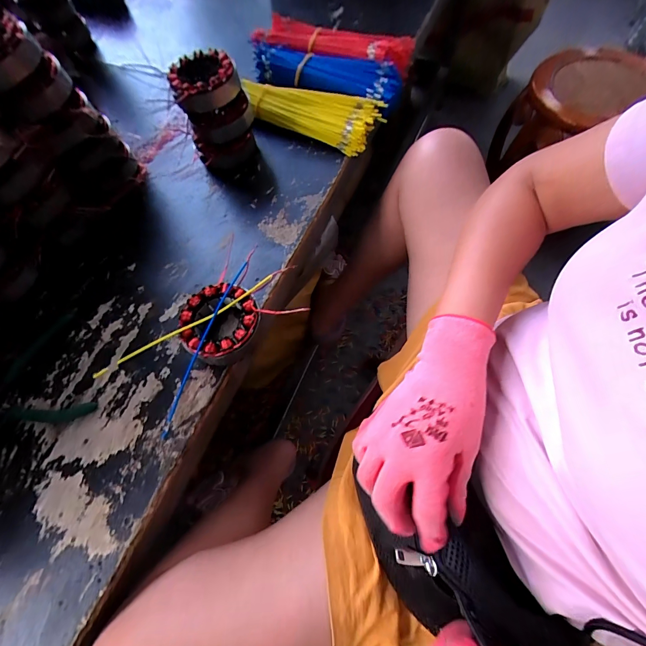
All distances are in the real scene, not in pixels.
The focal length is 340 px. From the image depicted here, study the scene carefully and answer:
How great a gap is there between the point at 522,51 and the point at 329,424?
1.484 meters

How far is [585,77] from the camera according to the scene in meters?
0.819

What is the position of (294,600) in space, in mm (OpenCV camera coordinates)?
(-25, 252, 311)

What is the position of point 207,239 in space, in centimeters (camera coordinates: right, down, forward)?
(-15.7, -11.3, 46.3)

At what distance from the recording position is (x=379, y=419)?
271 mm

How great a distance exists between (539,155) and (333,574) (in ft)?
1.445

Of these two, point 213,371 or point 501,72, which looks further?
point 501,72

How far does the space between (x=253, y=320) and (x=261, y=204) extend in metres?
0.200

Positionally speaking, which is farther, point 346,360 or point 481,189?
point 346,360

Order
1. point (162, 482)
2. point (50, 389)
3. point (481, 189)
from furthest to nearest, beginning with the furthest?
point (481, 189) > point (50, 389) > point (162, 482)

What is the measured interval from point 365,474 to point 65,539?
0.290 meters

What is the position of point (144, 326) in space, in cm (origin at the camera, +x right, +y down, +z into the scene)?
(-21.5, 0.4, 41.1)

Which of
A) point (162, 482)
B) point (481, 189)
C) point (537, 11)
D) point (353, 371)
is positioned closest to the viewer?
point (162, 482)

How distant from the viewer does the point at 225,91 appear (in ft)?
1.418

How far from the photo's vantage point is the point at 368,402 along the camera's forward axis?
0.541m

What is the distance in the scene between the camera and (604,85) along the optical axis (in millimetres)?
810

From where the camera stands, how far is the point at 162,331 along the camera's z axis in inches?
15.89

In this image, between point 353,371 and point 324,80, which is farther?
point 353,371

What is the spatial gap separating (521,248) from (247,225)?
32.7 centimetres

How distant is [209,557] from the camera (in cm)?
33.7

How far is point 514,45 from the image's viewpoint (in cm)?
111.6

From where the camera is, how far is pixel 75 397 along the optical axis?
380 millimetres

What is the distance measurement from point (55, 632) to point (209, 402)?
0.218 meters
